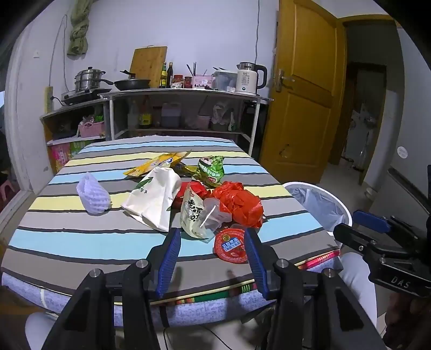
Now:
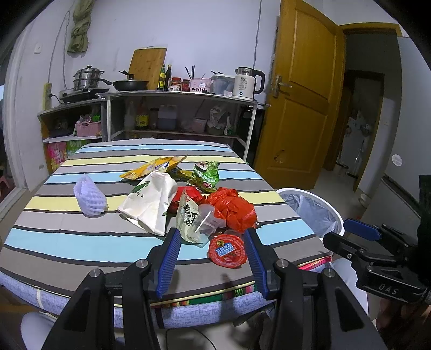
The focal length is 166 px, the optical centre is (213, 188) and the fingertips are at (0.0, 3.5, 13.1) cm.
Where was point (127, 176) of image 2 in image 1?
[131, 173]
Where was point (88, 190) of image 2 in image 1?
[91, 188]
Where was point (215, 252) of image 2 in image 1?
[221, 247]
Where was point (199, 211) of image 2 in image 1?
[204, 206]
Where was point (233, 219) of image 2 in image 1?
[238, 213]
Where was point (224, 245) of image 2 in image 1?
[230, 239]
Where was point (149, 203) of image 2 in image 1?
[153, 199]
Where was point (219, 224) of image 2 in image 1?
[225, 219]
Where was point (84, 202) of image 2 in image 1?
[87, 200]
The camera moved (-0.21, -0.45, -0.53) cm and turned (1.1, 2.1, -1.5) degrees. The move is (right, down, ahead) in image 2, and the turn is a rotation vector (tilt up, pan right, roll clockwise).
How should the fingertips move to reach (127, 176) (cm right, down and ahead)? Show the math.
In image 1: (131, 173)
Lens distortion: too large to triangulate
Depth ≈ 31.4 cm
Right of the camera ≈ -18.0 cm
Down from the camera ≈ -2.5 cm
Offset = (right, down, depth) - fingertips = (-18.0, -2.5, 31.4) - (0.0, 3.5, 13.1) = (-18.0, -6.0, 18.3) cm
Would closing now pinch that exact spot? no
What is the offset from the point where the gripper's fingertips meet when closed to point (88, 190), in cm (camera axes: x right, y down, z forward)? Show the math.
In image 1: (91, 188)
Lens distortion: too large to triangulate
Depth ≈ 20.1 cm
Right of the camera ≈ -19.1 cm
Down from the camera ≈ 0.4 cm
Offset = (right, down, depth) - fingertips = (-19.1, 0.4, 20.1) - (0.0, 3.5, 13.1) = (-19.1, -3.1, 7.0) cm
Would closing now pinch that exact spot? no
